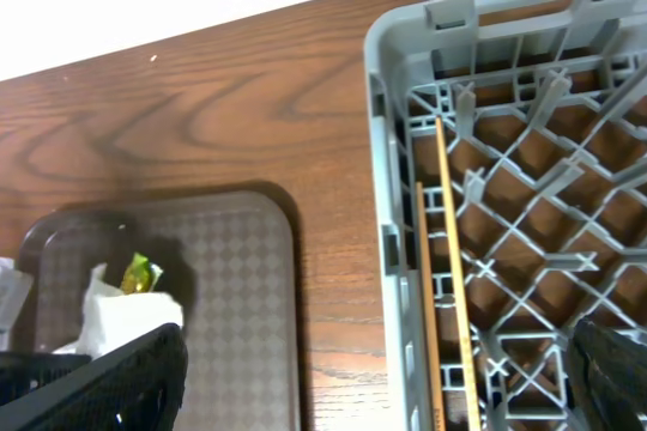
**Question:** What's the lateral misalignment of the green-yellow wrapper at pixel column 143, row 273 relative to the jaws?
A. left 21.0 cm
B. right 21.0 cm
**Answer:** A

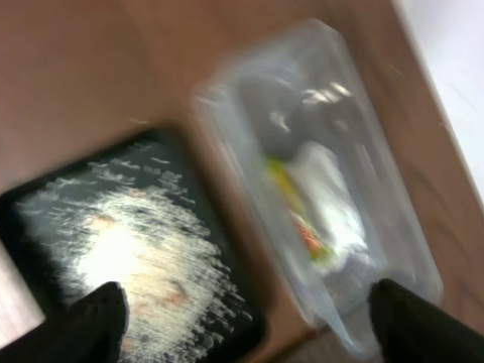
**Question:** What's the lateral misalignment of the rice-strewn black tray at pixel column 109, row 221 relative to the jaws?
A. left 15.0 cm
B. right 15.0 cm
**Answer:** A

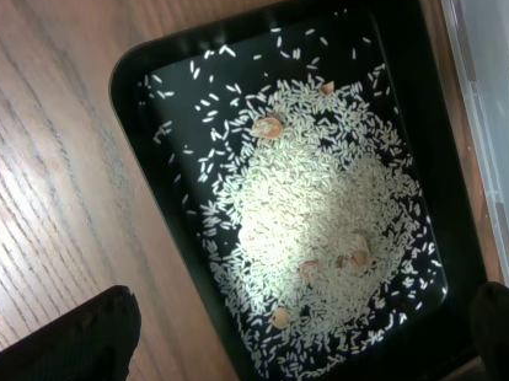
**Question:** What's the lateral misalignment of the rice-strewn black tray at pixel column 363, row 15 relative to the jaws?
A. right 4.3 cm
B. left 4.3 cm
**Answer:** A

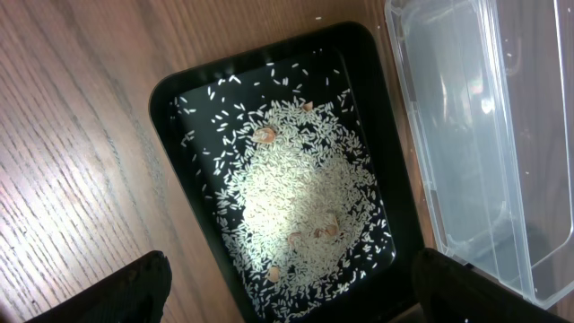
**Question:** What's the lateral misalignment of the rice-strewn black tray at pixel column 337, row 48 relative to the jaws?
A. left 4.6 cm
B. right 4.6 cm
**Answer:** B

